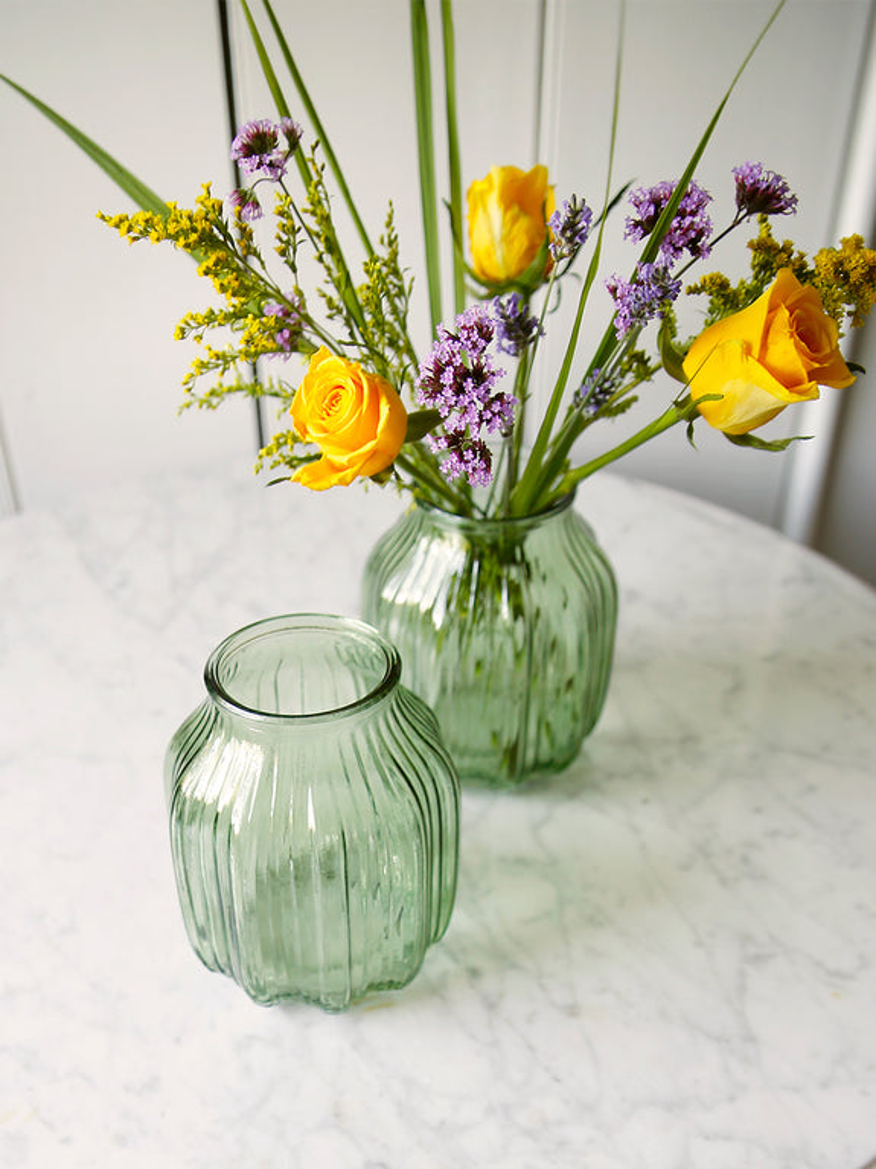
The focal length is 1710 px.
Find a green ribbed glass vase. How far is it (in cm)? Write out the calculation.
Location: (311, 814)
Opposite edges: (296, 616), (329, 1009)
Size in pixels = √((329 - 296)² + (1009 - 616)²) = 394 px
Actual size ≈ 15.1 cm
Depth = focal length · actual size / size in pixels = 1710 · 15.1 / 394 = 65.5 cm
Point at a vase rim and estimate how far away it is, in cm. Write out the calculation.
Location: (288, 631)
Opposite edges: (204, 672), (399, 659)
Size in pixels = √((399 - 204)² + (672 - 659)²) = 195 px
Actual size ≈ 7.5 cm
Depth = focal length · actual size / size in pixels = 1710 · 7.5 / 195 = 65.8 cm
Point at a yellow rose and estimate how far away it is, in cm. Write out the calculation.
Location: (767, 357)
Opposite edges: (698, 407), (826, 314)
Size in pixels = √((826 - 698)² + (407 - 314)²) = 158 px
Actual size ≈ 5.8 cm
Depth = focal length · actual size / size in pixels = 1710 · 5.8 / 158 = 62.8 cm
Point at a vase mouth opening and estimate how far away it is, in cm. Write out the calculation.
Location: (302, 669)
Opposite edges: (204, 675), (399, 662)
Size in pixels = √((399 - 204)² + (675 - 662)²) = 195 px
Actual size ≈ 7.7 cm
Depth = focal length · actual size / size in pixels = 1710 · 7.7 / 195 = 67.5 cm
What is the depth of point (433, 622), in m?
0.743
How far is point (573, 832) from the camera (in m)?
0.772
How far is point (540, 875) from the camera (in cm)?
74.8
